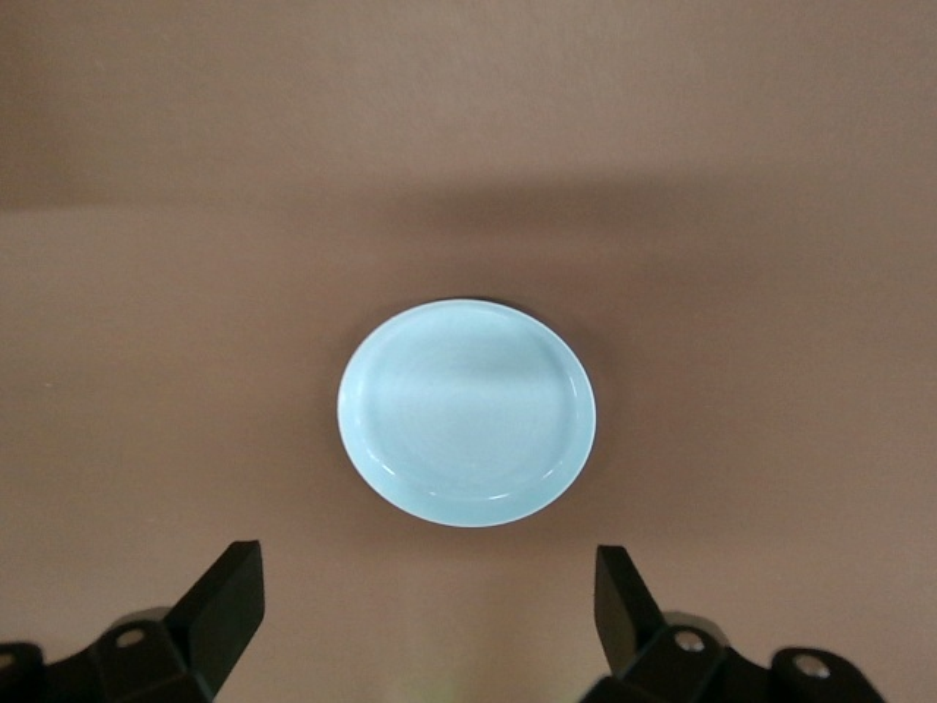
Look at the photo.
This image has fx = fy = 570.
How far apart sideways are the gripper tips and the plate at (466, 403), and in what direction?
right: 0.9 cm

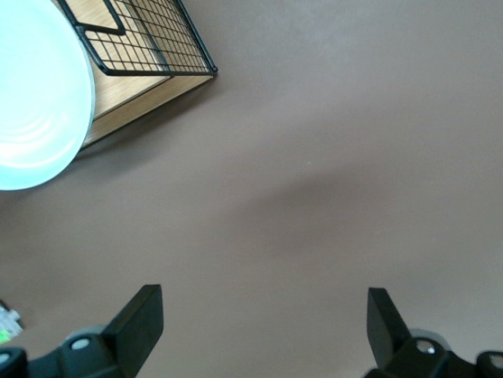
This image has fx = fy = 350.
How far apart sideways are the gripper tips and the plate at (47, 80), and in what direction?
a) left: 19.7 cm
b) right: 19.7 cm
a

